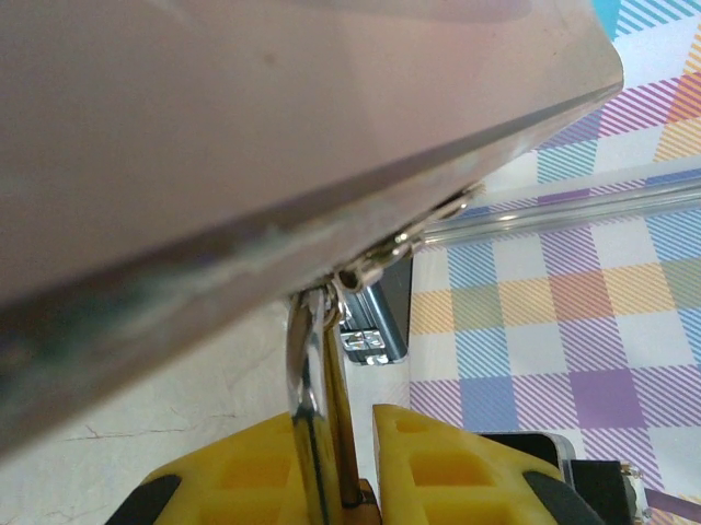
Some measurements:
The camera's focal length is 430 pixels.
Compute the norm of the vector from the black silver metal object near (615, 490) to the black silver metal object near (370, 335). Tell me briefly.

I get 0.262 m.

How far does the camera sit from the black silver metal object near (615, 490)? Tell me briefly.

About 0.158 m.

